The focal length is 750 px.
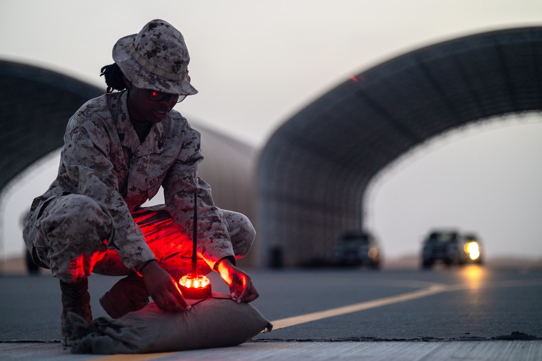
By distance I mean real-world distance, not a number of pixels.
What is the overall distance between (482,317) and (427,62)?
24.5 meters

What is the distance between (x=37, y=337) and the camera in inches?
160

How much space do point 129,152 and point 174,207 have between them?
0.36 m

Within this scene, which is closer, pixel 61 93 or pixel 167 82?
pixel 167 82

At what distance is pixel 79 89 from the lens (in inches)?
1070

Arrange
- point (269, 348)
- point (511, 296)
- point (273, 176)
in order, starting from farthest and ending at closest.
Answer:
1. point (273, 176)
2. point (511, 296)
3. point (269, 348)

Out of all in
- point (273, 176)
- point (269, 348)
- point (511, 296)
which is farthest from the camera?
point (273, 176)

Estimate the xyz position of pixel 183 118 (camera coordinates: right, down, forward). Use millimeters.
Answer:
(-454, -319, 3850)

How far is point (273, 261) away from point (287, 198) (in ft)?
12.4

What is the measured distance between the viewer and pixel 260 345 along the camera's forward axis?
3367 mm

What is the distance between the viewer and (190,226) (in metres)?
3.65

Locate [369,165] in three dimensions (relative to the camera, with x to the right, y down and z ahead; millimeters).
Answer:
(5805, -907, 43750)

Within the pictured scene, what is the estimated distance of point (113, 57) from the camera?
3.50 m

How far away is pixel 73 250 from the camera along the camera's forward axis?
3262 millimetres

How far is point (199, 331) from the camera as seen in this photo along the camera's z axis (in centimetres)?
313

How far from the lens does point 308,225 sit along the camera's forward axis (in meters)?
40.6

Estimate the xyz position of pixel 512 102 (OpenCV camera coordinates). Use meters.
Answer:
(11.73, -3.77, 36.16)

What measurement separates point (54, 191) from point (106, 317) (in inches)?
28.2

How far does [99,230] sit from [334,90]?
1088 inches

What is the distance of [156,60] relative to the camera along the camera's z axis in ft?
11.0

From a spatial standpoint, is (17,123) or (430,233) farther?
(430,233)

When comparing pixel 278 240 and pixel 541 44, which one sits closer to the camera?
pixel 541 44

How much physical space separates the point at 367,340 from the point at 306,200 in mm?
36079
